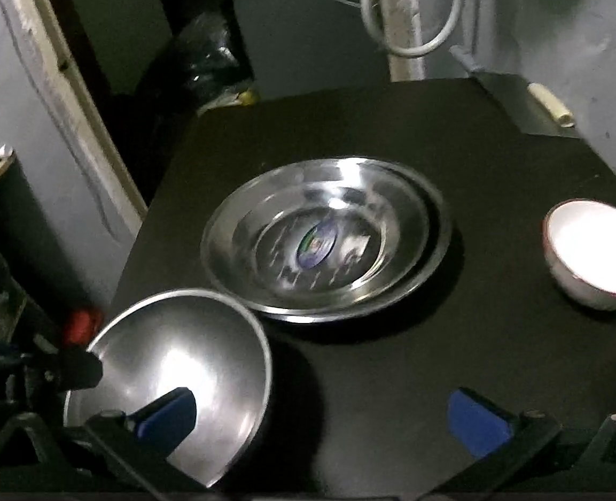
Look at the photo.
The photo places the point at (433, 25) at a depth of 63.8cm.
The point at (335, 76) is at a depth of 109.0cm.
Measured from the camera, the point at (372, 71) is 107.1cm away.
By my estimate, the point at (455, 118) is 40.7cm from the camera.
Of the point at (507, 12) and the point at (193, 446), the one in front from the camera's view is the point at (193, 446).
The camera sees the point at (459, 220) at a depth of 29.2cm.
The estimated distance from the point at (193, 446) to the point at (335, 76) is 109.4cm.
